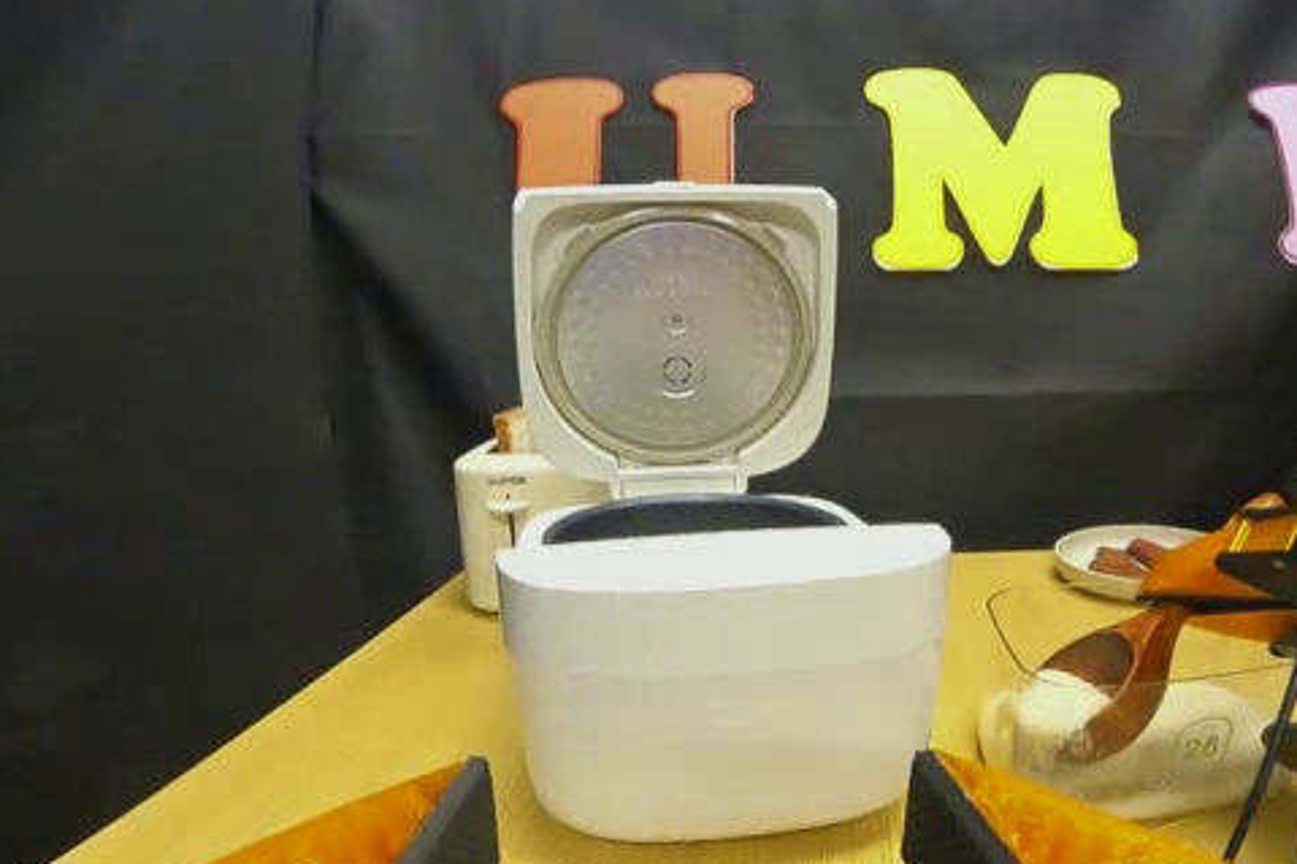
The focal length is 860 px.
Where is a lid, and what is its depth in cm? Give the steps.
Pixel: (675, 277)
Edges: (515, 338), (829, 338)
Apparent size = 829 − 515 = 314 px
Actual size ≈ 21.8 cm
Depth = focal length × actual size / apparent size = 860 × 21.8 / 314 = 59.7 cm
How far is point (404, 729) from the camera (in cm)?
51.9
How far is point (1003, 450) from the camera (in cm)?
102.0
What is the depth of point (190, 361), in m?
0.843
